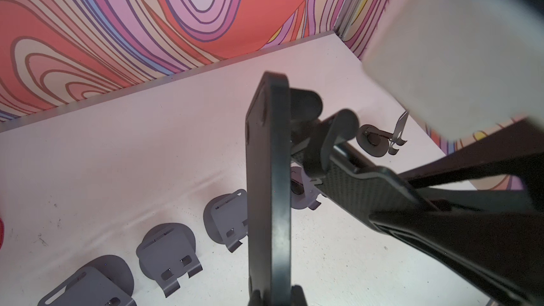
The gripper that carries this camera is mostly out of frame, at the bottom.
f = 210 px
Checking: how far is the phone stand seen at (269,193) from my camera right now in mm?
Roughly 76 mm from the viewpoint.
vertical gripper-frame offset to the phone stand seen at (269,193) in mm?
50 mm up.
